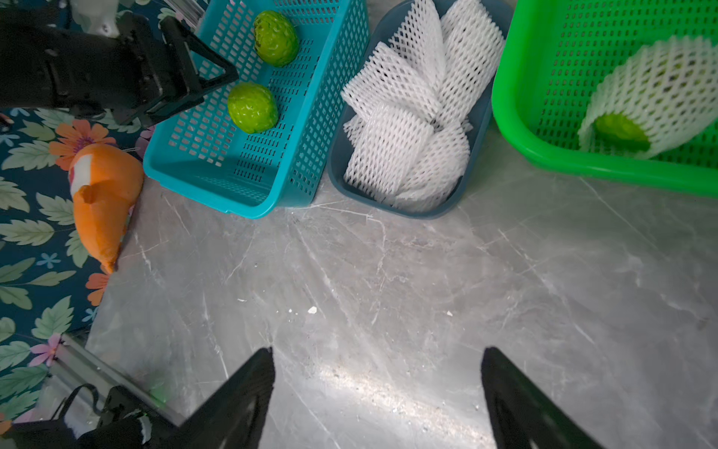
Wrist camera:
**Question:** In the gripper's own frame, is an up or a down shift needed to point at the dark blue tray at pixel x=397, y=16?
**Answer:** Up.

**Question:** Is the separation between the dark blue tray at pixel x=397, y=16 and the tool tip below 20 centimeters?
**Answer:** No.

